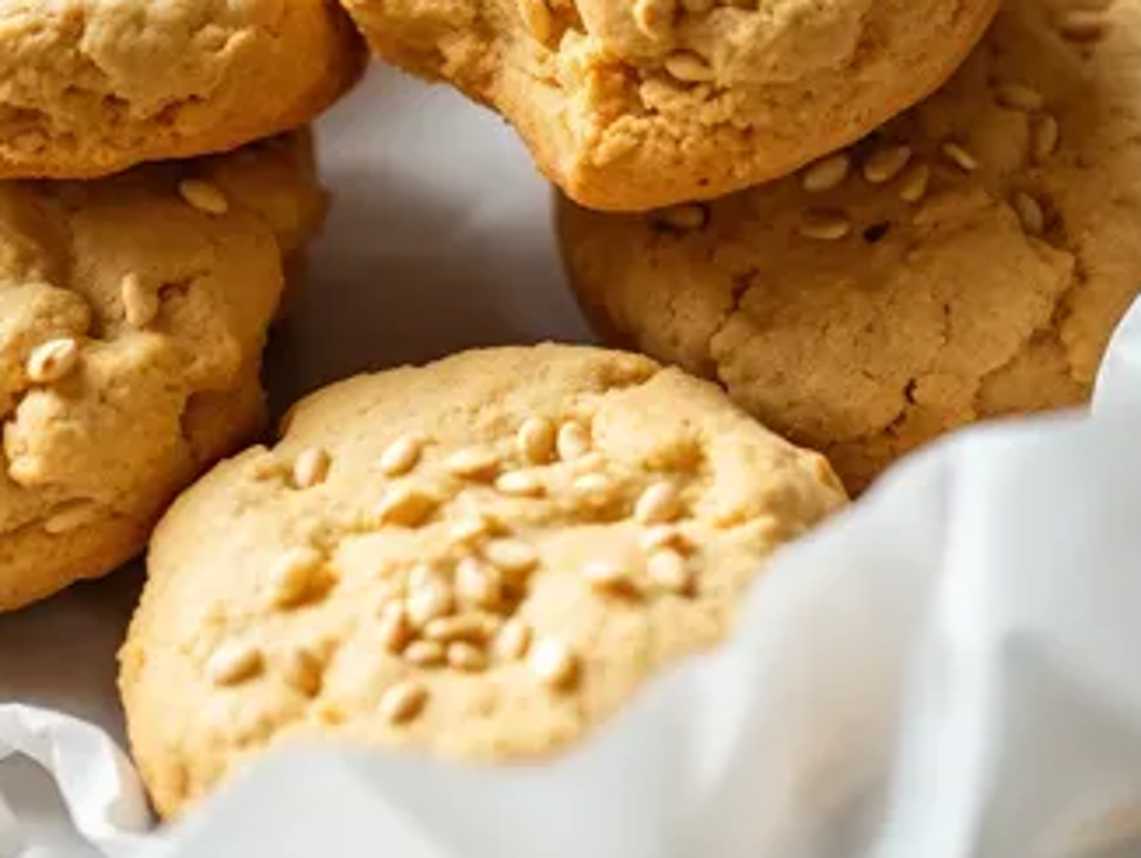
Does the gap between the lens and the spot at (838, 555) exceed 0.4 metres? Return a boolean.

False

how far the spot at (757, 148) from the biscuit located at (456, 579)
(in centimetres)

About 4.2 centimetres.

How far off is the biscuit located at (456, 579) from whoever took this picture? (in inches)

About 10.8 inches.

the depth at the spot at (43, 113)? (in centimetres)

About 28.8 centimetres.

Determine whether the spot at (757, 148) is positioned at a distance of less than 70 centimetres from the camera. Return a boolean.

True

